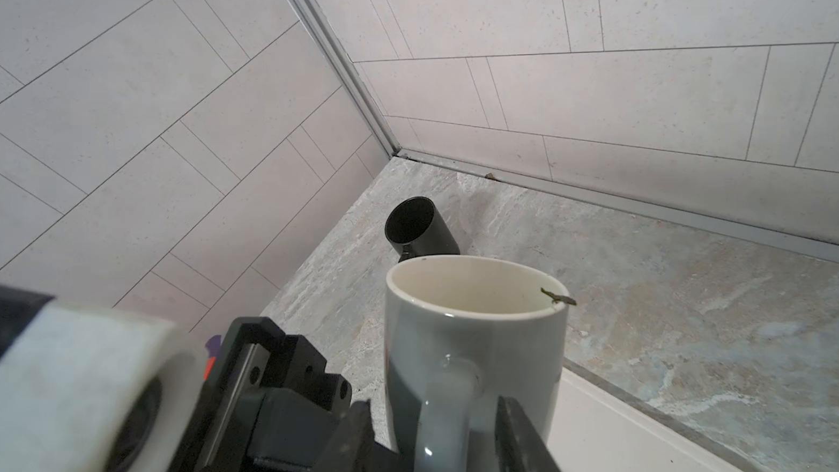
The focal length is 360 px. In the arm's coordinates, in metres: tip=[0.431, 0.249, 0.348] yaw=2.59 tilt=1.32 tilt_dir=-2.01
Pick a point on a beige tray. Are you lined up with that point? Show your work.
Beige tray: pixel (631, 465)
Going straight down, the gripper lands: below the picture
Gap right in the picture: about 0.059 m
Gap up in the picture: about 0.059 m
Picture right, in the arm's axes = (cos(yaw), sin(yaw)) = (cos(2.59), sin(2.59)) = (-0.852, 0.524)
Picture up, in the arm's axes = (-sin(yaw), cos(yaw)) = (-0.524, -0.852)
Move = gap right * picture right + gap up * picture up = 0.059 * (-0.852, 0.524) + 0.059 * (-0.524, -0.852) = (-0.081, -0.019) m
New position = tip + move = (0.431, 0.249) + (-0.081, -0.019) = (0.350, 0.230) m
Distance to move = sqrt((-0.081)^2 + (-0.019)^2) = 0.083 m
Lined up (within 0.02 m)? 0.083 >= 0.02, so no
